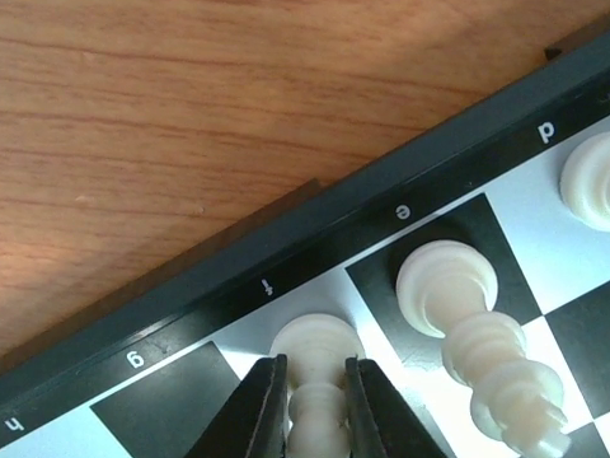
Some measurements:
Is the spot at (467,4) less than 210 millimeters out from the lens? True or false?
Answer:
true
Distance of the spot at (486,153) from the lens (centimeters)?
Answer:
It's roughly 9.4 centimeters from the lens.
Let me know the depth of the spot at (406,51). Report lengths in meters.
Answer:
Its depth is about 0.104 meters.
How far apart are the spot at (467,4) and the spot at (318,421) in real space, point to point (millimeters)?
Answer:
Roughly 87 millimeters in a straight line.
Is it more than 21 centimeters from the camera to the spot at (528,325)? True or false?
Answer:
false
